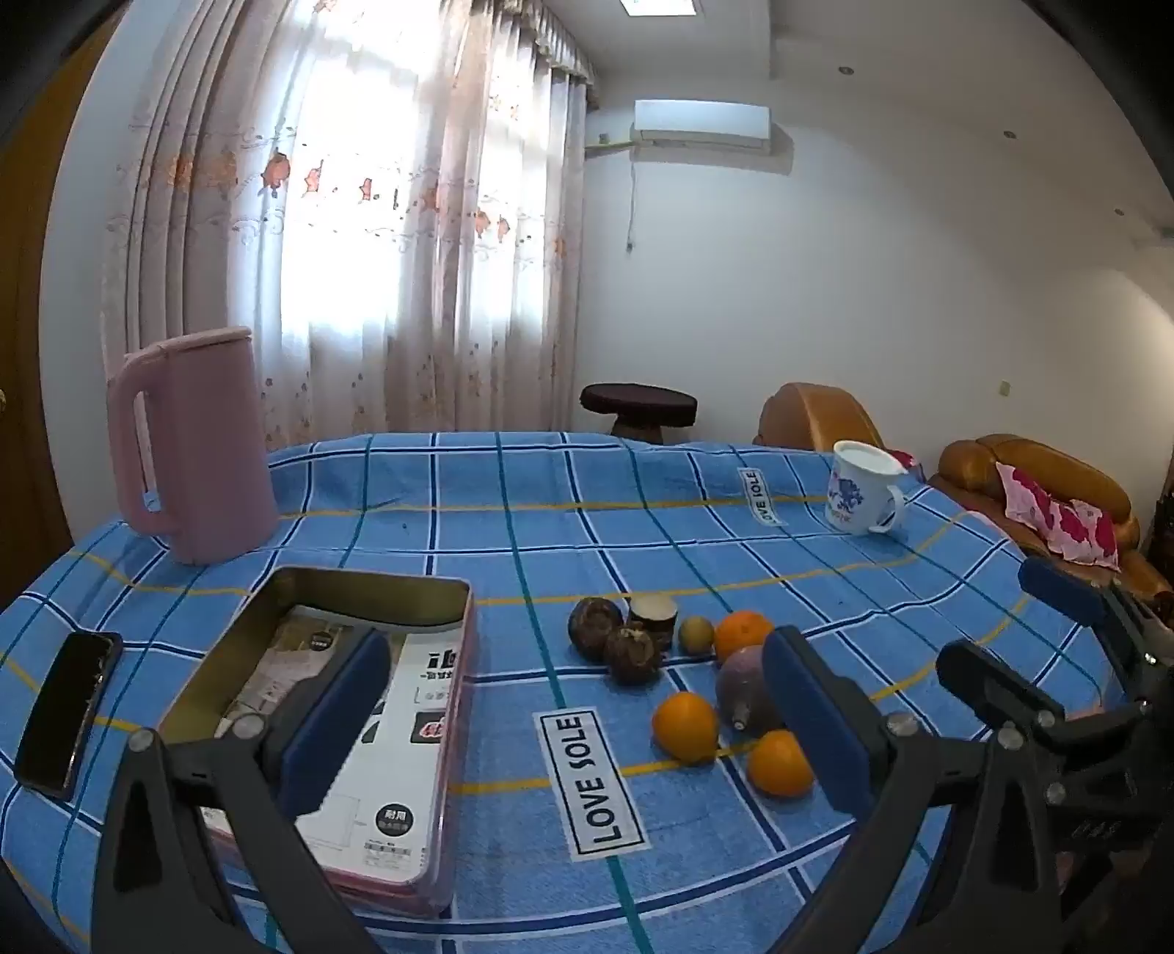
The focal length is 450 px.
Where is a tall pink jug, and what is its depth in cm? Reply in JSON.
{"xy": [197, 385], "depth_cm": 28.0}
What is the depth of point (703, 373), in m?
2.484
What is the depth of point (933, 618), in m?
0.314
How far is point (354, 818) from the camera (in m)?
0.155
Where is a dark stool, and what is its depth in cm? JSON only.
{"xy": [642, 409], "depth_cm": 213.1}
